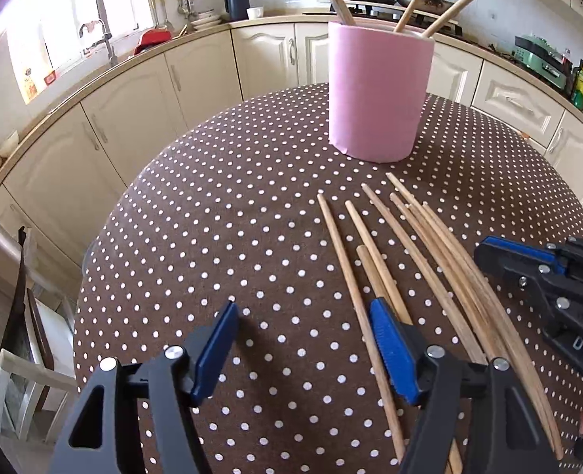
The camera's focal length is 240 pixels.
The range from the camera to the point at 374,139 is 7.2 in.
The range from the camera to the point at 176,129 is 42.7 in.
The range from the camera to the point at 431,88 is 29.3 in.
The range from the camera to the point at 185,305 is 5.4 in.
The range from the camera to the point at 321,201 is 6.9 in.
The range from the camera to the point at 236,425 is 3.7 in.
